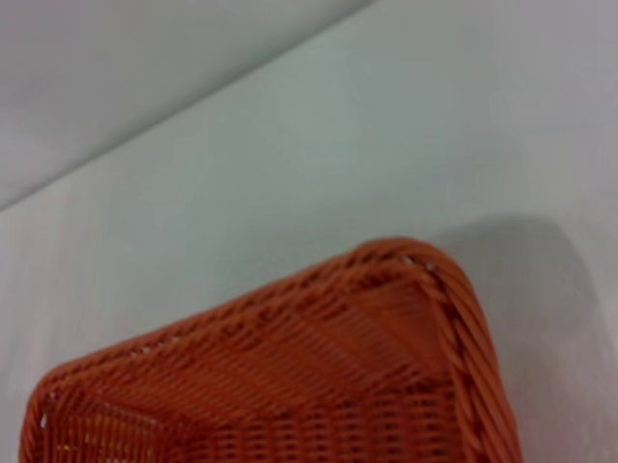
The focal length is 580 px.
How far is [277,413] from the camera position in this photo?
326mm

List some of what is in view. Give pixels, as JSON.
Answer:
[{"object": "basket", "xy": [425, 290]}]

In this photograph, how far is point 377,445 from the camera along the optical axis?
28.3cm

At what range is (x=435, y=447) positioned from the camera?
265 millimetres
